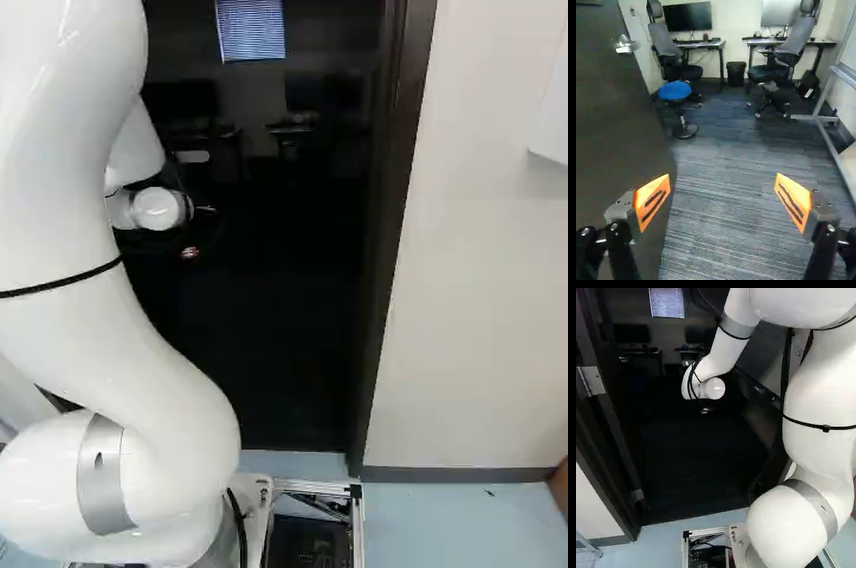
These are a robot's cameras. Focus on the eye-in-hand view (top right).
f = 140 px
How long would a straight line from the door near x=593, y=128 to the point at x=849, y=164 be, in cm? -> Around 166.6 cm, point to point.
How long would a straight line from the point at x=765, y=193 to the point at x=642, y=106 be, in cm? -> Around 105.1 cm, point to point.
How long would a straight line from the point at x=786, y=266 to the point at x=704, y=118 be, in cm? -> Around 172.8 cm, point to point.
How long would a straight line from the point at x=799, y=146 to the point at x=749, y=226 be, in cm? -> Around 99.6 cm, point to point.
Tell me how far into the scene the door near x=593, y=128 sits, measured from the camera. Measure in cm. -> Roughly 44.8 cm.
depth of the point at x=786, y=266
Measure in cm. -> Its depth is about 74.6 cm.
